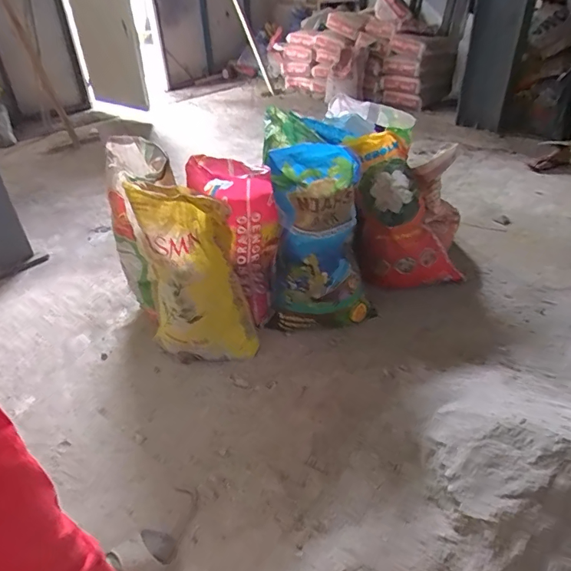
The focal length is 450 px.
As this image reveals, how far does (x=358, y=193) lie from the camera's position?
69.21 inches

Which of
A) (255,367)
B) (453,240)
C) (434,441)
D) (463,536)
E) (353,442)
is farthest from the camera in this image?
(453,240)

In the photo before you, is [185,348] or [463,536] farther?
[185,348]

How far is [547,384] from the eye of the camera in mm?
1232

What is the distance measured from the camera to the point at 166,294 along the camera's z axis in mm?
1272

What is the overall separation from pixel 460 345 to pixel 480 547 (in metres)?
0.788

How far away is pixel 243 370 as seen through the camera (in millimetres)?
1407

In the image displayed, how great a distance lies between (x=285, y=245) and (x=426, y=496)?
850mm

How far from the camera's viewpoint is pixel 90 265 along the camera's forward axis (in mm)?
2000

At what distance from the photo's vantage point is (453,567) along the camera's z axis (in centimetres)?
82.9

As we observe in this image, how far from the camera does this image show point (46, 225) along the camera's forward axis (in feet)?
7.518

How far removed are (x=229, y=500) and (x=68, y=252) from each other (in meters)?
1.516

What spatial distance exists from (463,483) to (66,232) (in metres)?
2.080

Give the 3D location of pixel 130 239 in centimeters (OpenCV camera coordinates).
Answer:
(-50.6, -15.1, 145.6)

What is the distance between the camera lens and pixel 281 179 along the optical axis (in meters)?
1.365

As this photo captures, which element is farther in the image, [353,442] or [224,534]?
[353,442]

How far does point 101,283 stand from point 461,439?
151.3cm

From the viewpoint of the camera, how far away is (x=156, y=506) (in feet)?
3.507

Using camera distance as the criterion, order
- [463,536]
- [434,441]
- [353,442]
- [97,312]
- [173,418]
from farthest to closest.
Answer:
1. [97,312]
2. [173,418]
3. [353,442]
4. [434,441]
5. [463,536]

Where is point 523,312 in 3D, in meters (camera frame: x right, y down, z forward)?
(0.836, 0.096, 1.574)

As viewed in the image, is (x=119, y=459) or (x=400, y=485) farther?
(x=119, y=459)

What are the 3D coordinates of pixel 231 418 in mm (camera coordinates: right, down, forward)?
(-152, 374, 1257)

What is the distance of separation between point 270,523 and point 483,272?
4.329 feet
